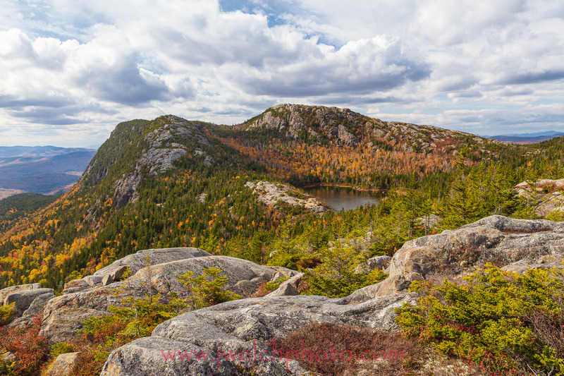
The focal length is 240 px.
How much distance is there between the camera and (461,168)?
75750mm

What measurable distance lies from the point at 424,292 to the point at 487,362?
16.5ft

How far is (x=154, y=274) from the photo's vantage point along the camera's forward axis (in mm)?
22281

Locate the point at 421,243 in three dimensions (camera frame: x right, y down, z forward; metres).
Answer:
(12.76, 5.04, 21.69)

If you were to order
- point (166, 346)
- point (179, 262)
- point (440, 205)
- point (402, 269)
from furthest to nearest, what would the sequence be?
point (440, 205), point (179, 262), point (402, 269), point (166, 346)

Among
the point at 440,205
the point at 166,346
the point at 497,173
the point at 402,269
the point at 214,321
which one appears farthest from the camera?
the point at 497,173

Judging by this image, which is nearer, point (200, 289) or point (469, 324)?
point (469, 324)

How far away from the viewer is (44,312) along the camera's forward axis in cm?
1919

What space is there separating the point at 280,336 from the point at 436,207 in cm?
6117

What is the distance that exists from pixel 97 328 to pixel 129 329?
6541 millimetres

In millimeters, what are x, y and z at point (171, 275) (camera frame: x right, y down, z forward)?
(-10520, 8335, 22562)

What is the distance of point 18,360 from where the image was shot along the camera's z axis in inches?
567

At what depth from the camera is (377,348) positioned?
9445 millimetres

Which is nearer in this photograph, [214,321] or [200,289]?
[214,321]

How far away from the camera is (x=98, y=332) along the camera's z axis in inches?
620

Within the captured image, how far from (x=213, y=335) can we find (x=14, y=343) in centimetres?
1679

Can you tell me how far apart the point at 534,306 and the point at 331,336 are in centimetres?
723

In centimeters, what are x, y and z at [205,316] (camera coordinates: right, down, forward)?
(-363, 609, 1123)

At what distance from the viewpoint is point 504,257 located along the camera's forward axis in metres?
17.1

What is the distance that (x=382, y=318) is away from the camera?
11281mm

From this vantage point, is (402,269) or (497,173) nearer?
(402,269)

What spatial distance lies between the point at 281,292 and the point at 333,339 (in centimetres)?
1183

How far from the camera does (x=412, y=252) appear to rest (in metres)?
20.1
